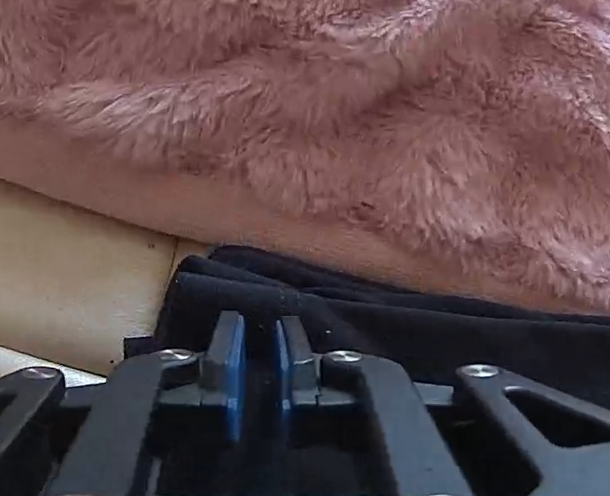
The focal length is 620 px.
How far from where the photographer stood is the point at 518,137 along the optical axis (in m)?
0.283

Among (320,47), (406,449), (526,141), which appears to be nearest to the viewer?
(406,449)

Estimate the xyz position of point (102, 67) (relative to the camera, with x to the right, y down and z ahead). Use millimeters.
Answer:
(-79, -69, 225)

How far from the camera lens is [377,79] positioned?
255 mm

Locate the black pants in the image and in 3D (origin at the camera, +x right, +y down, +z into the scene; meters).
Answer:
(468, 335), at (0.056, 0.030, 0.206)

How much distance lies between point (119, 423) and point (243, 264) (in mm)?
121

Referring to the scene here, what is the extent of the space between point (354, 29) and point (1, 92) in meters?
0.147

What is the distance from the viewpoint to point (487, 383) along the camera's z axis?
9.8 centimetres

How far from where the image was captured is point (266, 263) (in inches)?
8.04

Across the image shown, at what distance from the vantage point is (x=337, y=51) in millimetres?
247

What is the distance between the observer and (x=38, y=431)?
0.084 meters

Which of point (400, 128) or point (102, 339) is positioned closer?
point (102, 339)

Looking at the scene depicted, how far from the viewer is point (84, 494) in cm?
6.4

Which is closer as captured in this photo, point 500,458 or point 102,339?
point 500,458

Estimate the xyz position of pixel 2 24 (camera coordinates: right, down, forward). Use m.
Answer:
(-0.117, -0.085, 0.208)

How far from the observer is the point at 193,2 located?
232 millimetres

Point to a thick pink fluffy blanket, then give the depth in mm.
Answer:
(260, 2), 244 mm

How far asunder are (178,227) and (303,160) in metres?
0.056
